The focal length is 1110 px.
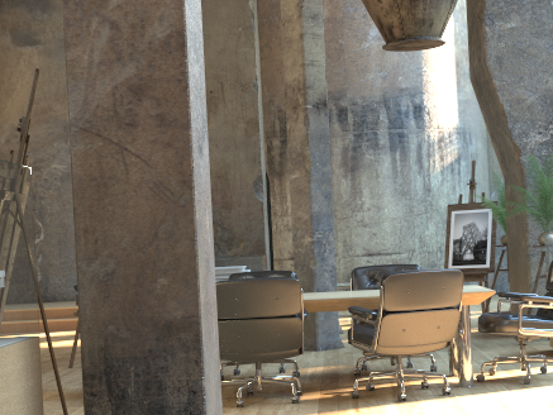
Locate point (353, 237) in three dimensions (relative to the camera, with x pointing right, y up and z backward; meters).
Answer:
(1.29, -0.51, -18.81)

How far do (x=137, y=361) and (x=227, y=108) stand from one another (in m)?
7.27

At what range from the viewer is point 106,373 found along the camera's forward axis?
5478 millimetres

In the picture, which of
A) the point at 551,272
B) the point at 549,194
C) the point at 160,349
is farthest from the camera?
the point at 549,194

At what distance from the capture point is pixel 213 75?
41.0ft

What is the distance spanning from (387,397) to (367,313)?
25.8 inches

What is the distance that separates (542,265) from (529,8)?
2735mm

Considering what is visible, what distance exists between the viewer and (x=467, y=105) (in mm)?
19845

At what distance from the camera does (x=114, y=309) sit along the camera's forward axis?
216 inches

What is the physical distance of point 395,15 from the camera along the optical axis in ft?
47.8

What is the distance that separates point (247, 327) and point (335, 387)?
3.99ft

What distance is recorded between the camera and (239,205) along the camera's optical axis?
40.8 ft

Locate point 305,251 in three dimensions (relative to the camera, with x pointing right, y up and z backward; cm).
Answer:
(30, -46, -1156)

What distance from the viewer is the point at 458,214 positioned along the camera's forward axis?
14.9 m

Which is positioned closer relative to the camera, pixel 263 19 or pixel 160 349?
pixel 160 349

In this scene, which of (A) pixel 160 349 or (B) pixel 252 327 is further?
(B) pixel 252 327

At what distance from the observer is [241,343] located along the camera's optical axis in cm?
761

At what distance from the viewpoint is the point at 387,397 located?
7762 mm

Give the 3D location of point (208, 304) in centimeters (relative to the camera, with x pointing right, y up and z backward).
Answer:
(-36, -51, -577)

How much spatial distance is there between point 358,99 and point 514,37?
7.14 m

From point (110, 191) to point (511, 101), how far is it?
718 centimetres

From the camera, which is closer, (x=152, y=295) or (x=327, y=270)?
(x=152, y=295)

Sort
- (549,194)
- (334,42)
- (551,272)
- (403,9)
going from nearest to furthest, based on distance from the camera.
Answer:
(551,272)
(549,194)
(403,9)
(334,42)
